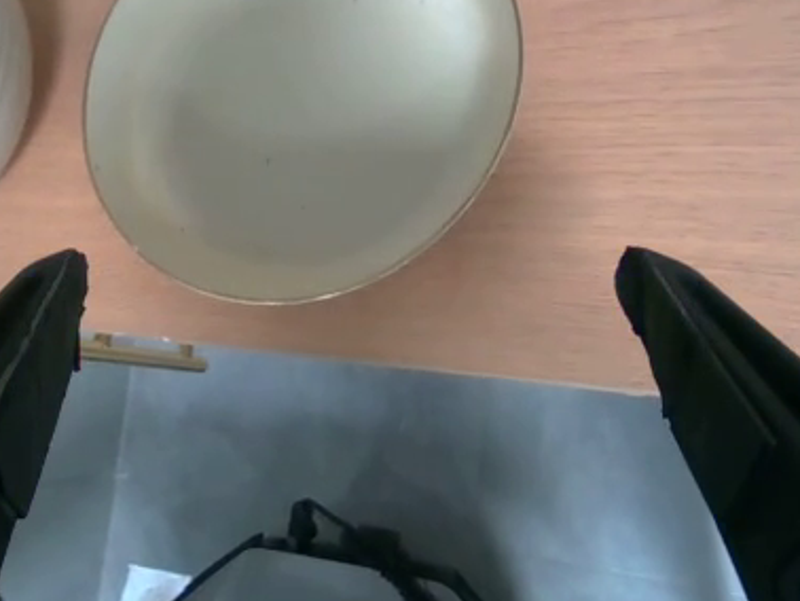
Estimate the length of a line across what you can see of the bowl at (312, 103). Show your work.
True span ≈ 15.0 cm
Edges: (85, 103), (515, 103)
Span in pixels = 515 − 85 = 430 px
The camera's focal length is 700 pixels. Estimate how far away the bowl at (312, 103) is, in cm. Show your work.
Depth = focal length × true span / span in pixels = 700 × 15.0 / 430 = 24.4 cm
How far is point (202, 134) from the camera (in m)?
0.262
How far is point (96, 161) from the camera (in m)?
0.244
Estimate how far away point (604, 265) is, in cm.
21.3
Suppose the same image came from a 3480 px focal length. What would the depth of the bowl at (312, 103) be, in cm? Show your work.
Depth = focal length × true span / span in pixels = 3480 × 15.0 / 430 = 121.4 cm
